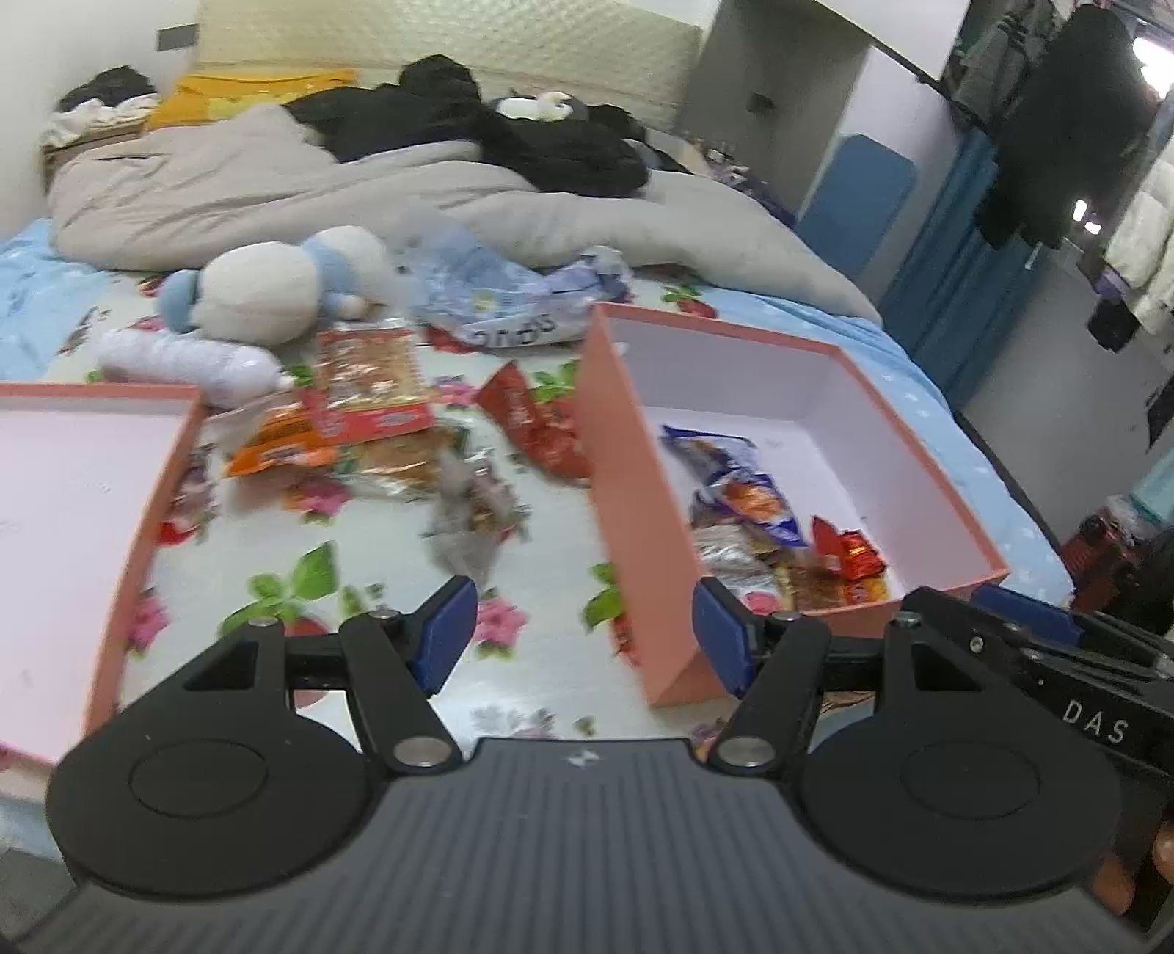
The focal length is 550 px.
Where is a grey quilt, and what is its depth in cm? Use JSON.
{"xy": [165, 200], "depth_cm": 59.3}
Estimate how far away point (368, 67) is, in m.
1.385
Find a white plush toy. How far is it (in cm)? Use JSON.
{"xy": [266, 293], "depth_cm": 42.8}
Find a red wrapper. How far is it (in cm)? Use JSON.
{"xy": [540, 432], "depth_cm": 49.4}
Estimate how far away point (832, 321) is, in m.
0.902
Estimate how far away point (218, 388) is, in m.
0.404
